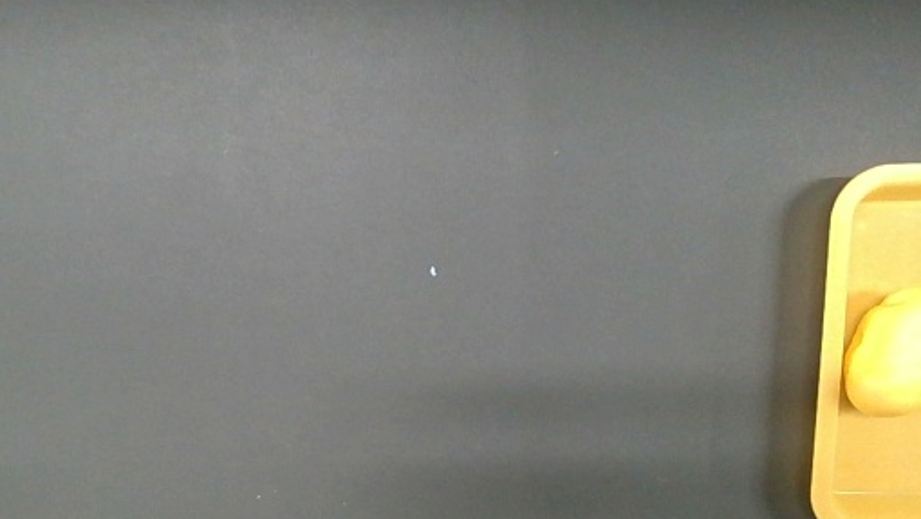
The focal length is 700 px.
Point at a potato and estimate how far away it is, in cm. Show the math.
Position in the image: (893, 357)
Endpoints: (891, 295), (891, 415)
Span in the image = 415 - 295 = 120 px
Physical span ≈ 8.3 cm
Depth = focal length × physical span / span in the image = 700 × 8.3 / 120 = 48.4 cm
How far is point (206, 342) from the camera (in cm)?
52.4
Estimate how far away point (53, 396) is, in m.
0.54
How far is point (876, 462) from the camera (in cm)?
50.3
